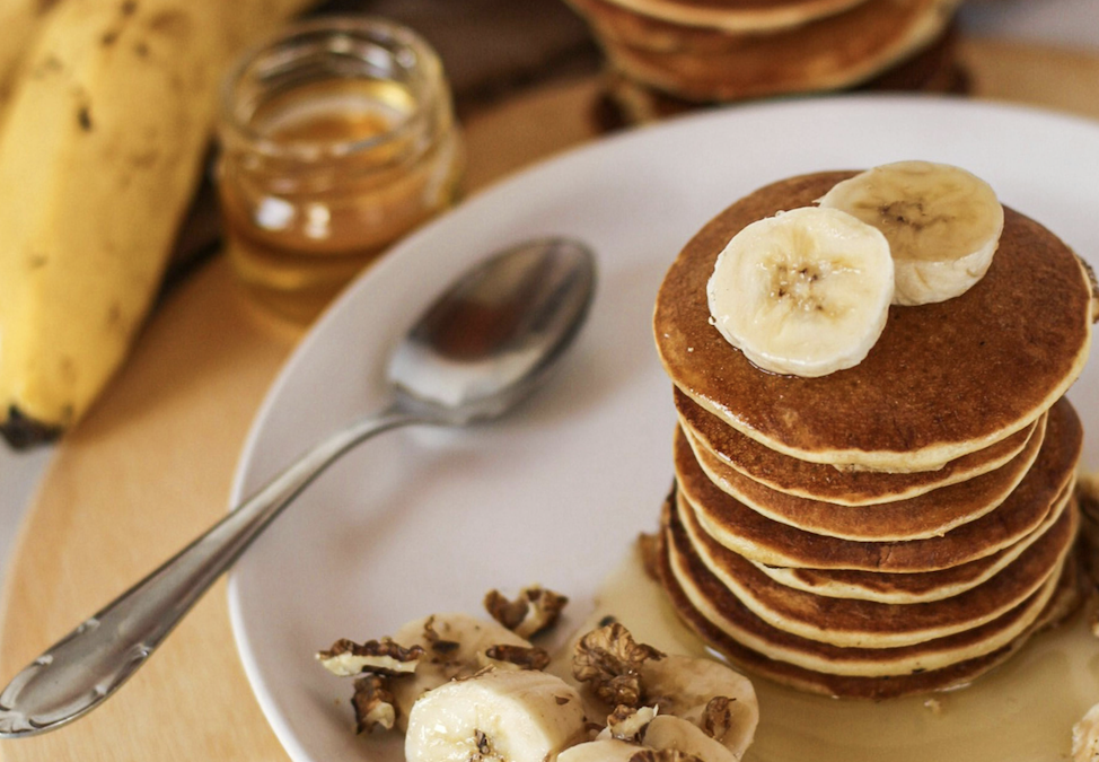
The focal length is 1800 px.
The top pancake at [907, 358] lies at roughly 28.0 cm from the camera.
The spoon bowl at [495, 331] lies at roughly 37.1 cm from the camera.
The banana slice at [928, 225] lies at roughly 27.9 cm from the camera.
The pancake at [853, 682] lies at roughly 30.8 cm from the camera.
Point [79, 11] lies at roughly 41.3 cm from the camera.
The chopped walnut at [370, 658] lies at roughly 30.2 cm from the camera.
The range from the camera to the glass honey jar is 38.2 cm.
